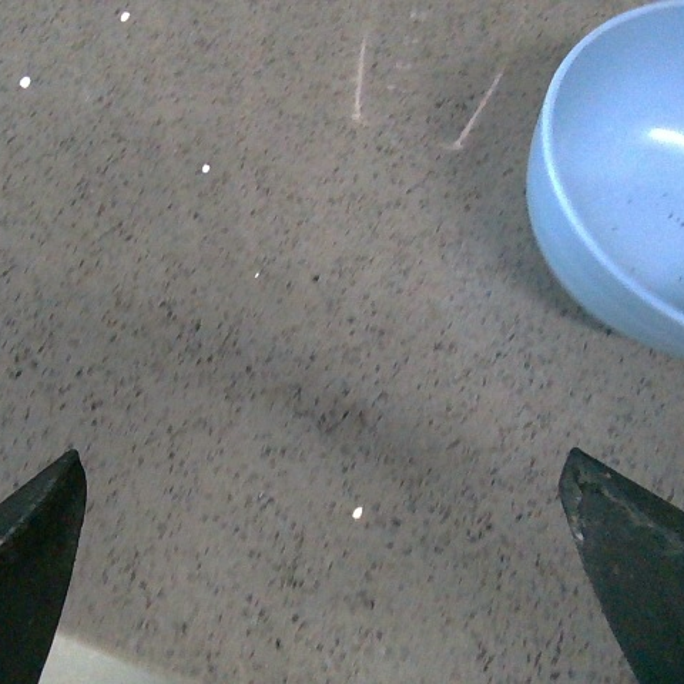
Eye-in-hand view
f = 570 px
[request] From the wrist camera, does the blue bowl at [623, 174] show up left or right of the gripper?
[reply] Right, no doubt.
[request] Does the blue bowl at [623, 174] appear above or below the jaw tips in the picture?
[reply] In the picture, the blue bowl at [623, 174] is above the jaw tips.
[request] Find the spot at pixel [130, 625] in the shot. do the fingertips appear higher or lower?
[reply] The fingertips are higher in the shot.
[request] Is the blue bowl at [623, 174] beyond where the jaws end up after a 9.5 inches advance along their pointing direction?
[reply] no
